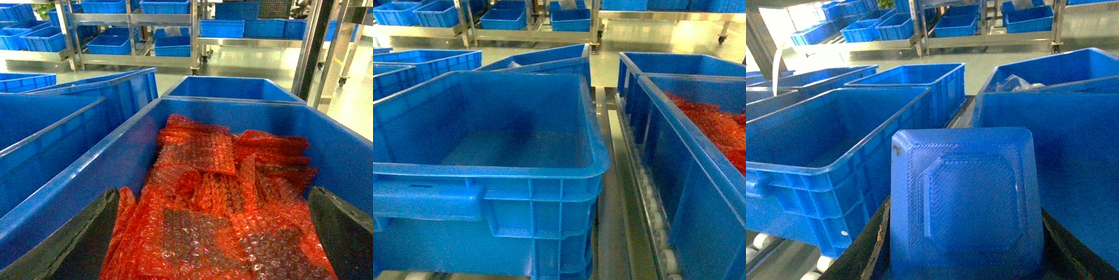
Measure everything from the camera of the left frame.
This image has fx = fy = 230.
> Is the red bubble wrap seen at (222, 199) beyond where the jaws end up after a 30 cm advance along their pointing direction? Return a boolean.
False
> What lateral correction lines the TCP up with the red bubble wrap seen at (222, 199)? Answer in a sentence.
The side-to-side move that centers the gripper on the red bubble wrap seen at (222, 199) is 1.4 in to the right.
